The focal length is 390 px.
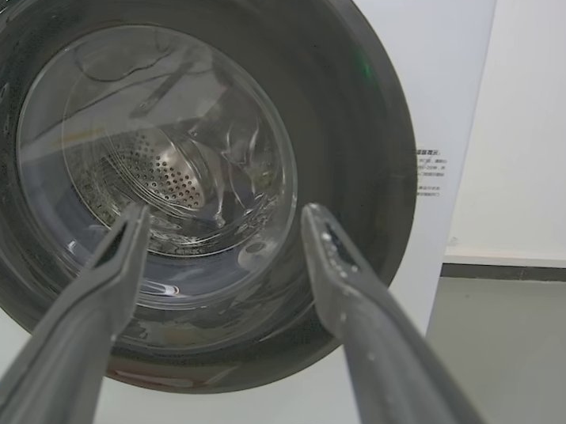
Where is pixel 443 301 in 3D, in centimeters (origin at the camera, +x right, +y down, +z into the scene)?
(34.9, 19.9, 93.9)

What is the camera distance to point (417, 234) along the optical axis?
1.236 feet

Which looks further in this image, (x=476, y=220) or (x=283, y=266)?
(x=476, y=220)

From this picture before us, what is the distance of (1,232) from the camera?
391 mm

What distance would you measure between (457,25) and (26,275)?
488 millimetres

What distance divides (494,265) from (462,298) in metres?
0.109

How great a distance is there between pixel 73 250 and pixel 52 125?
0.483 ft

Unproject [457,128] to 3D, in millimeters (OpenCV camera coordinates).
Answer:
(139, -68, 338)

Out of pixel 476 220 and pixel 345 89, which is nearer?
pixel 345 89

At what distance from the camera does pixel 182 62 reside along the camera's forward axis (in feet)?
1.157

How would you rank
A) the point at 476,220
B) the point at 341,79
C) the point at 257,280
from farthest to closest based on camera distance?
the point at 476,220 → the point at 257,280 → the point at 341,79

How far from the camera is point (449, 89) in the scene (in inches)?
12.82

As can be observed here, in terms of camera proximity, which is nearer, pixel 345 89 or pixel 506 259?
pixel 345 89

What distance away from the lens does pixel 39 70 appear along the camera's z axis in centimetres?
32.9

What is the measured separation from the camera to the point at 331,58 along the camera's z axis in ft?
0.967

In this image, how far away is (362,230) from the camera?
34.8cm

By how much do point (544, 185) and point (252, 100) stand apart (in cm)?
77.0

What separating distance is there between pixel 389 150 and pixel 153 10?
0.732ft

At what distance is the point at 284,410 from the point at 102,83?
0.453 m

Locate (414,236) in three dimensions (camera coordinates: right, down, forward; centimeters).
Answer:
(11.6, 2.2, 37.8)

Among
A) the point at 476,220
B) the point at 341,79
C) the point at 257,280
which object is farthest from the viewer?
the point at 476,220

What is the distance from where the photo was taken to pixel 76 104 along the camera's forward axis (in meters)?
0.374

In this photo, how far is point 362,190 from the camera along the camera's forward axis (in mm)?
336
